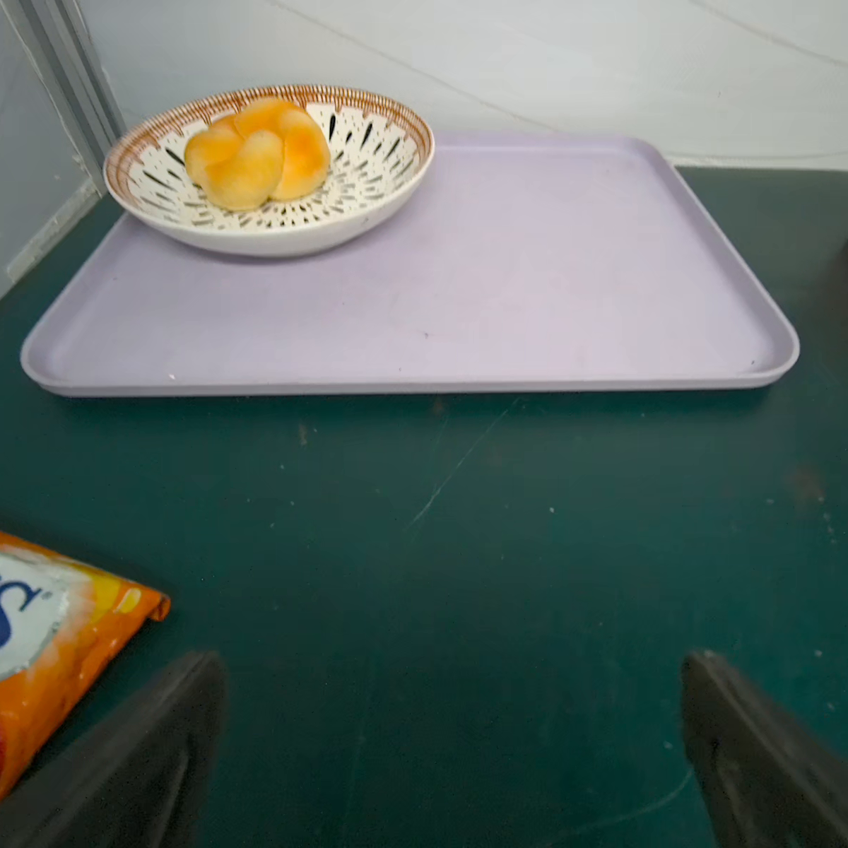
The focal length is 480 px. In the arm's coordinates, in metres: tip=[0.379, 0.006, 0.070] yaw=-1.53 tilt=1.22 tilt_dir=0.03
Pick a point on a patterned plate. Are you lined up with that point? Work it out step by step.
Patterned plate: at (379, 136)
Going straight down, the gripper lands at: (447, 745)
Gap right in the picture: about -0.051 m
Gap up in the picture: about 0.356 m
Picture right, in the arm's axes = (cos(yaw), sin(yaw)) = (cos(-1.53), sin(-1.53)) = (0.041, -0.999)
Picture up, in the arm's axes = (-sin(yaw), cos(yaw)) = (0.999, 0.041)
Move = gap right * picture right + gap up * picture up = -0.051 * (0.041, -0.999) + 0.356 * (0.999, 0.041) = (0.354, 0.066) m
New position = tip + move = (0.379, 0.006) + (0.354, 0.066) = (0.733, 0.072) m
Length of the move = sqrt(0.354^2 + 0.066^2) = 0.360 m
Lined up (within 0.02 m)? 0.360 >= 0.02, so no
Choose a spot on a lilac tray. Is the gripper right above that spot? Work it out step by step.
Lilac tray: at (552, 272)
Going straight down, the gripper lands at: (447, 745)
Gap right in the picture: about 0.064 m
Gap up in the picture: about 0.224 m
Picture right, in the arm's axes = (cos(yaw), sin(yaw)) = (cos(-1.53), sin(-1.53)) = (0.041, -0.999)
Picture up, in the arm's axes = (-sin(yaw), cos(yaw)) = (0.999, 0.041)
Move = gap right * picture right + gap up * picture up = 0.064 * (0.041, -0.999) + 0.224 * (0.999, 0.041) = (0.226, -0.055) m
New position = tip + move = (0.379, 0.006) + (0.226, -0.055) = (0.605, -0.049) m
Length of the move = sqrt(0.226^2 + (-0.055)^2) = 0.233 m
Lined up (within 0.02 m)? 0.233 >= 0.02, so no
